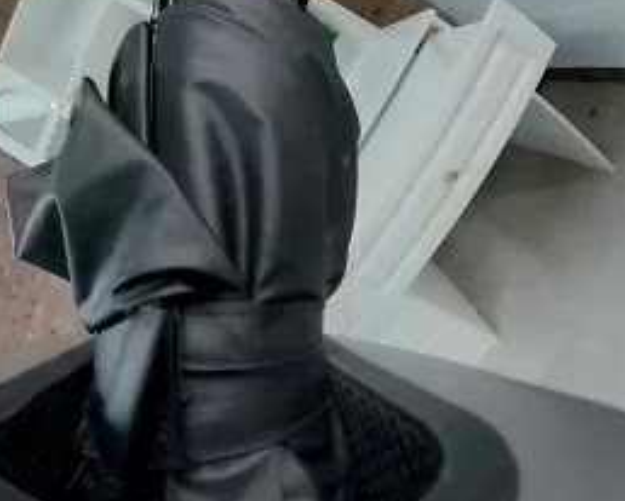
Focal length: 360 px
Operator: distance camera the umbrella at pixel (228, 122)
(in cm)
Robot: 9 centimetres
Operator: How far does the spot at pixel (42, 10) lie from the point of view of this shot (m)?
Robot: 0.95 metres
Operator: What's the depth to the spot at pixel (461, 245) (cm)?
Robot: 162 centimetres
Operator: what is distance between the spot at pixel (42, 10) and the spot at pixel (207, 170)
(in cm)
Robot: 158 centimetres
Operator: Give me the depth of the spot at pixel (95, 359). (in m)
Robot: 0.09 metres
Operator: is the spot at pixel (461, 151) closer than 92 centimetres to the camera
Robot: yes
